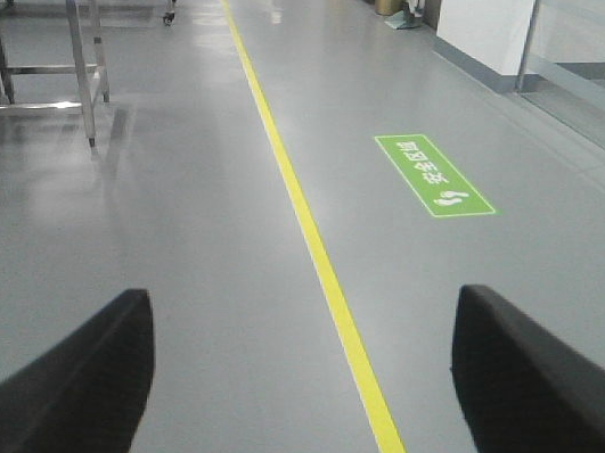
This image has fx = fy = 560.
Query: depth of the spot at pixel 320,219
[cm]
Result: 203.3 cm.
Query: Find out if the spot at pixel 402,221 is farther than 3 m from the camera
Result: No.
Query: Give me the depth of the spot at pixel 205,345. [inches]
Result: 58.6 in.
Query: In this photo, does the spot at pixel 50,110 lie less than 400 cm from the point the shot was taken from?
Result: Yes.
